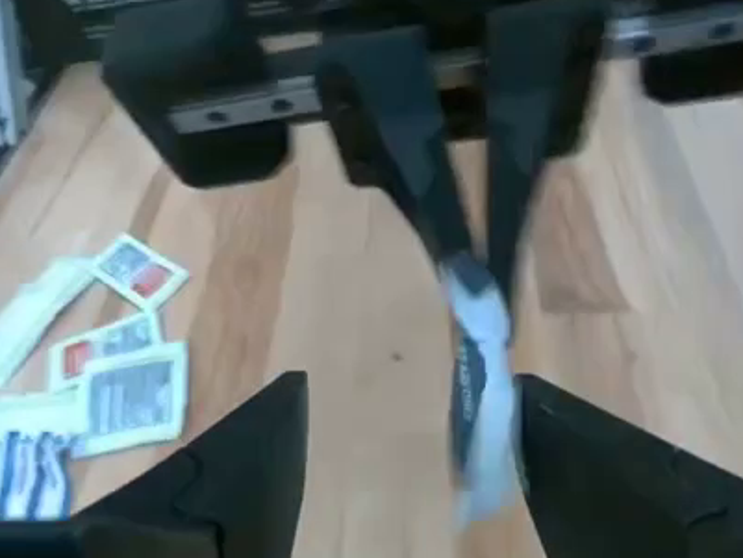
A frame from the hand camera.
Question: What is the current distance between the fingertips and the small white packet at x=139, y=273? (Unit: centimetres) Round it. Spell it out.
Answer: twenty-seven centimetres

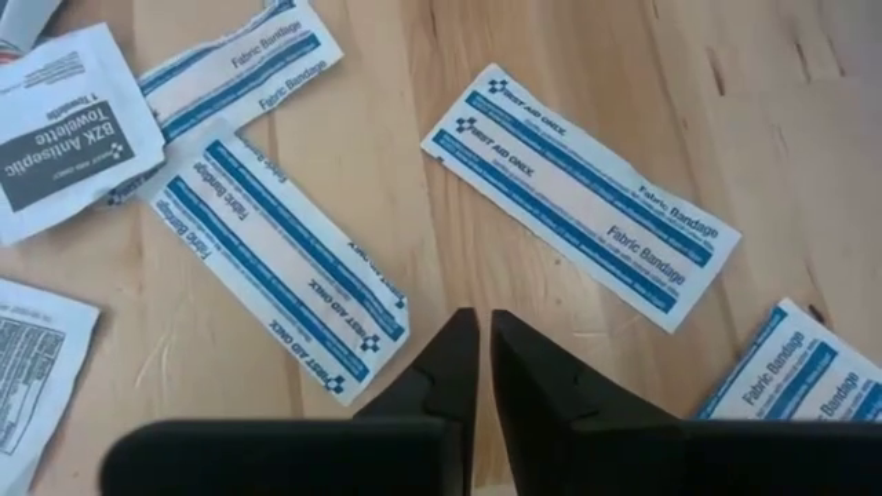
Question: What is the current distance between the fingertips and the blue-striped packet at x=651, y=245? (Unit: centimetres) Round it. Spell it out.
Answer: six centimetres

